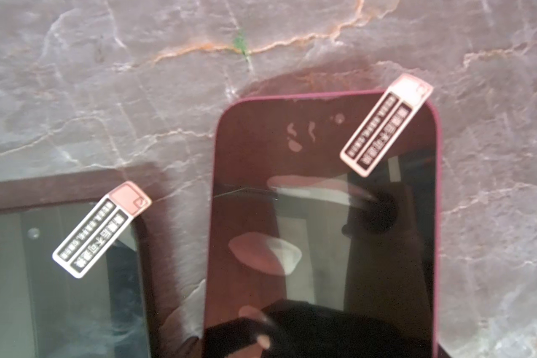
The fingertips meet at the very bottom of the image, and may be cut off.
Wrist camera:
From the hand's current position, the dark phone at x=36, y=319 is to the left.
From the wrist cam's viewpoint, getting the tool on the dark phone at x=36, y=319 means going up.
